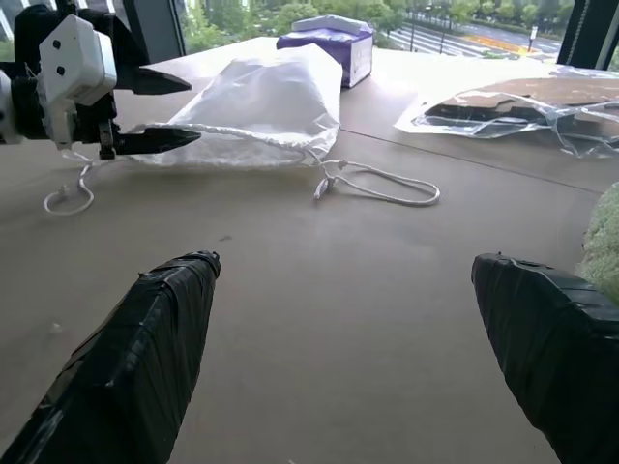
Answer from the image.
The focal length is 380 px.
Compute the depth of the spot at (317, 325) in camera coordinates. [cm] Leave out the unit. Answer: 21.2
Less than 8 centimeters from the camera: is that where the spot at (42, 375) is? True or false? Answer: False.
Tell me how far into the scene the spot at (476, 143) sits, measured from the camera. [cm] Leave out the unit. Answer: 40.5
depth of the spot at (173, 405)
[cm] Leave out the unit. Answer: 7.1
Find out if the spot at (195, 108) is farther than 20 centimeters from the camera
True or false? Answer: True.
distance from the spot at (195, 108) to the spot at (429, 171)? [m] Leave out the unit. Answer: 0.254
